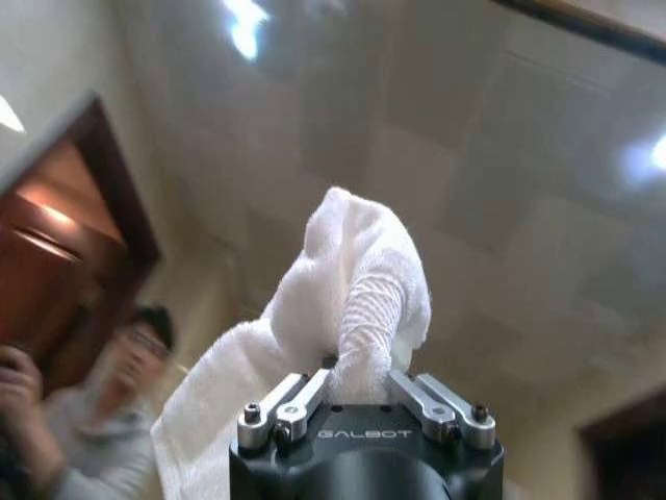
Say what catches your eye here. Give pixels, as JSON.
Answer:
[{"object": "cloth", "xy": [354, 303]}]

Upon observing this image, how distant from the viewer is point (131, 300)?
5.147ft
